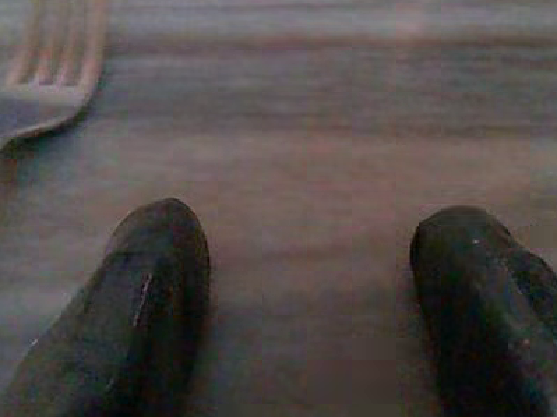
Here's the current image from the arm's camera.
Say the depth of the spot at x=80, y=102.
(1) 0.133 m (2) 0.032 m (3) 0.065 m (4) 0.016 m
(1)
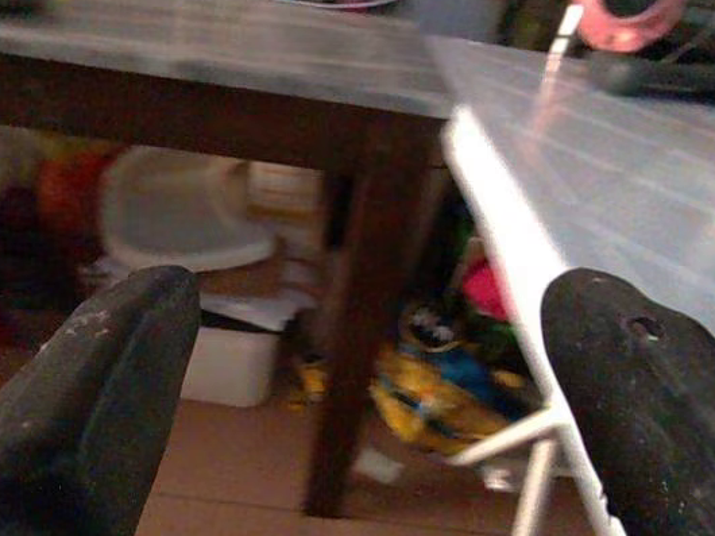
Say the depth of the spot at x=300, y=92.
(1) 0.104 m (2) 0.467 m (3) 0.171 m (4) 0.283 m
(2)
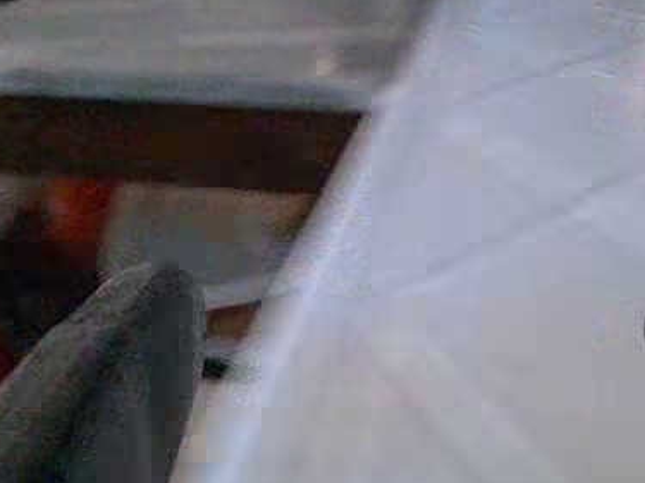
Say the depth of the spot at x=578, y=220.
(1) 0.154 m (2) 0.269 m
(2)
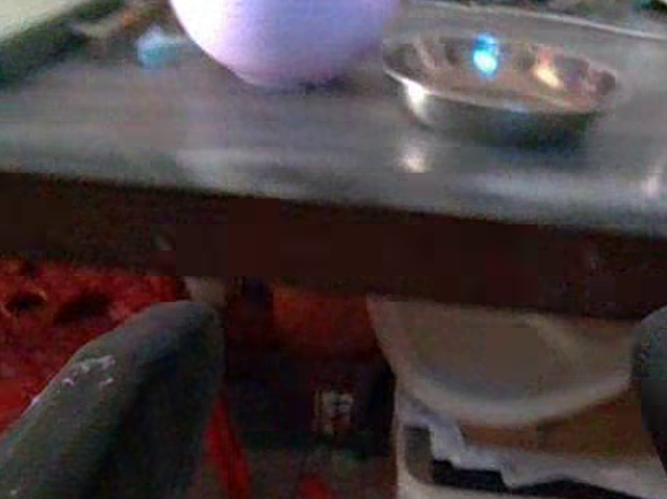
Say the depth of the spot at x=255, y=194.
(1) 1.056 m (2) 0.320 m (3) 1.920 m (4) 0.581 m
(2)
